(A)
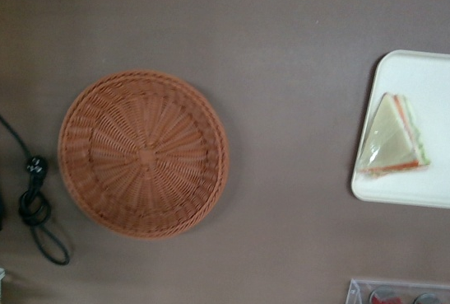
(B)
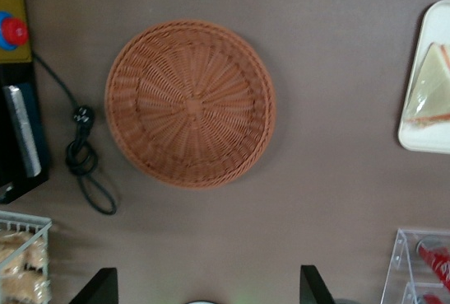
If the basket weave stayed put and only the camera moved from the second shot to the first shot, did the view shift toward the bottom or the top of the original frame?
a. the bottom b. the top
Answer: b.
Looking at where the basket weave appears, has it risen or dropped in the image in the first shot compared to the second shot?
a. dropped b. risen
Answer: a.
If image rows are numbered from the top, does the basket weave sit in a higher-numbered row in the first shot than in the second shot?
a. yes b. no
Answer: a.
